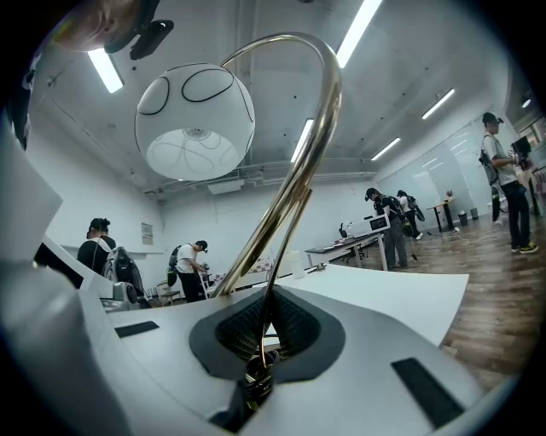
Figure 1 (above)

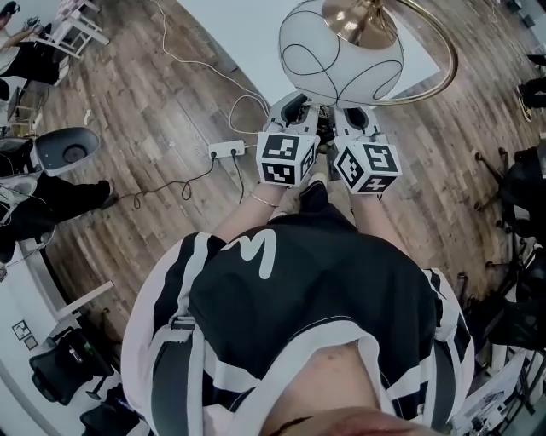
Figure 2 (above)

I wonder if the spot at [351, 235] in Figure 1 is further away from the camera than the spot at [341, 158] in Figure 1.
no
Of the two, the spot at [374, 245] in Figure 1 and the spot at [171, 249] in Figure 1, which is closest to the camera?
Measured from the camera, the closer of the spot at [374, 245] in Figure 1 and the spot at [171, 249] in Figure 1 is the spot at [171, 249] in Figure 1.
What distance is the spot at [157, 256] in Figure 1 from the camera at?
The camera's distance to the spot at [157, 256] in Figure 1 comes out to 2.62 m.
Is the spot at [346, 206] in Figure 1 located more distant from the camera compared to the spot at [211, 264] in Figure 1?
yes
